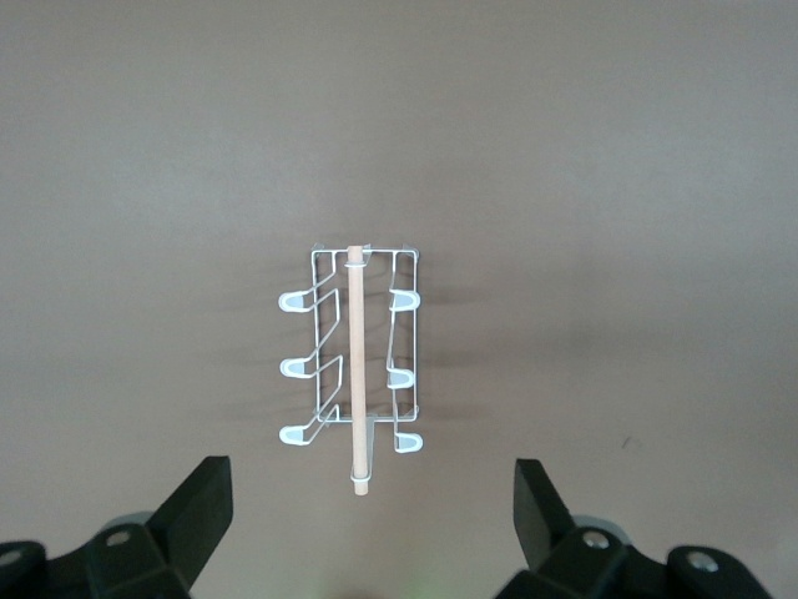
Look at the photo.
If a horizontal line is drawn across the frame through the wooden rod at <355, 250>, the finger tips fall below it.
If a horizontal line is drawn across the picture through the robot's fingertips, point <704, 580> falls below it.
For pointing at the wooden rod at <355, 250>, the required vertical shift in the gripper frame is up.
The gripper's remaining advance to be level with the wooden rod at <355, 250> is 29.1 centimetres.
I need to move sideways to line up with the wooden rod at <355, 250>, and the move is 3.3 centimetres to the left.
